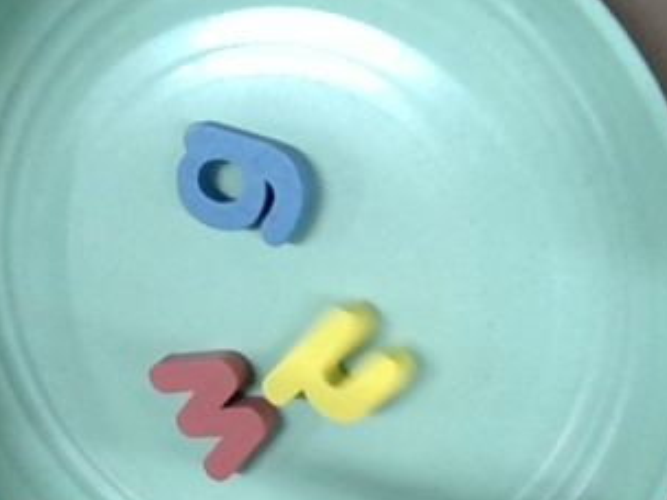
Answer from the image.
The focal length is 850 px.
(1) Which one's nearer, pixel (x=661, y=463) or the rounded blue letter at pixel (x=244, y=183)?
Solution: pixel (x=661, y=463)
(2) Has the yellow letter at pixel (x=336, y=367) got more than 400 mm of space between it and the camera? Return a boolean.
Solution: false
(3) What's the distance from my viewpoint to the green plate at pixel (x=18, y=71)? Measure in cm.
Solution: about 21.3 cm
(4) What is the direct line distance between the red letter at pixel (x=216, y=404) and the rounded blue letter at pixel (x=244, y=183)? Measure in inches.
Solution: about 2.3 in
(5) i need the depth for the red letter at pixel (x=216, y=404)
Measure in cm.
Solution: about 21.7 cm
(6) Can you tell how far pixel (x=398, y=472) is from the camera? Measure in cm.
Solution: about 21.2 cm
